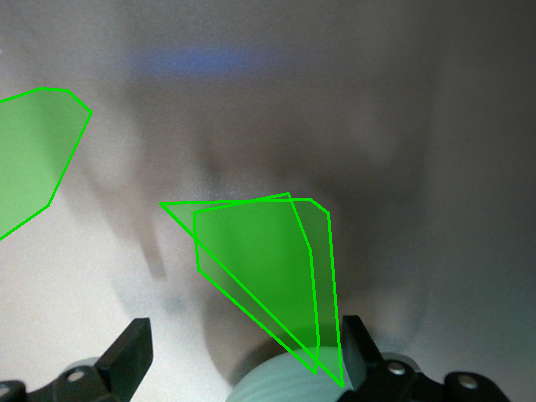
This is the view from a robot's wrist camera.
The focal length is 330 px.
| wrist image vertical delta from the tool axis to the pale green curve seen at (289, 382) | 35 mm down. |
